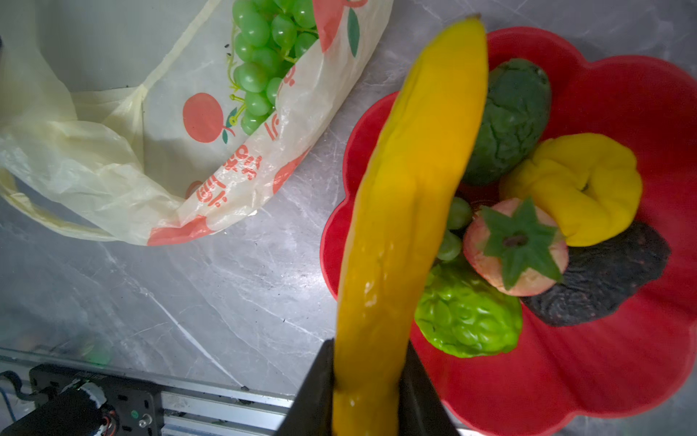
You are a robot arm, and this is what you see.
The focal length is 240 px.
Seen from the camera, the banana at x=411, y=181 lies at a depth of 0.065 metres.
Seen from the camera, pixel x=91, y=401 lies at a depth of 0.293 metres.
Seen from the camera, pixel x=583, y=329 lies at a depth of 0.186 metres.
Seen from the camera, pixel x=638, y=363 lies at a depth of 0.162 metres.
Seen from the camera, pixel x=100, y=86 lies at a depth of 0.257 metres.
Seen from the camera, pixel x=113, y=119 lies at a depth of 0.256 metres.
